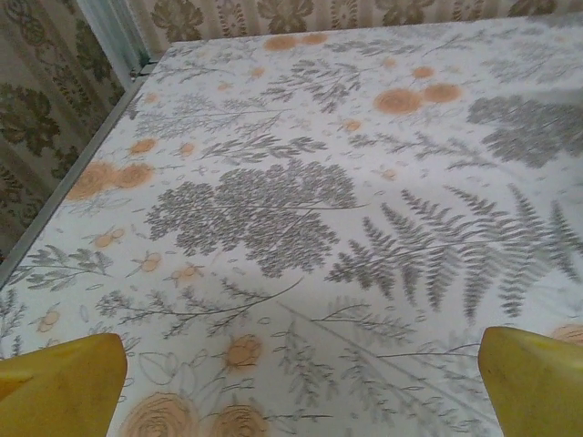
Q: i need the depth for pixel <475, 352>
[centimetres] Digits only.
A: 18.0
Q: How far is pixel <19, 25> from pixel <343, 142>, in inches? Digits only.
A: 13.2
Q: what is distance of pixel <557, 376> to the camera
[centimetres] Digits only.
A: 6.7
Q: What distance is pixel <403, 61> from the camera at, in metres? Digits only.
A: 0.364
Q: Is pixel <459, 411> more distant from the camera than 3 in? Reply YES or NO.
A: YES
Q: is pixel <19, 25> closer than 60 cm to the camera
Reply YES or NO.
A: YES
